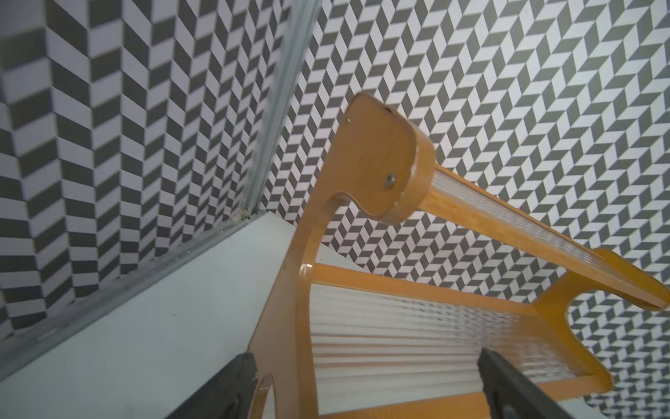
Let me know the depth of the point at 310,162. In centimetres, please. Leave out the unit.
51.7
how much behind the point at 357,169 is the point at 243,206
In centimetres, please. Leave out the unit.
42.4
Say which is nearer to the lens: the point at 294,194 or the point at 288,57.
point at 288,57
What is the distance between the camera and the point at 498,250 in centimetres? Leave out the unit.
51.0
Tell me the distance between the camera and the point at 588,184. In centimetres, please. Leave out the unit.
42.9
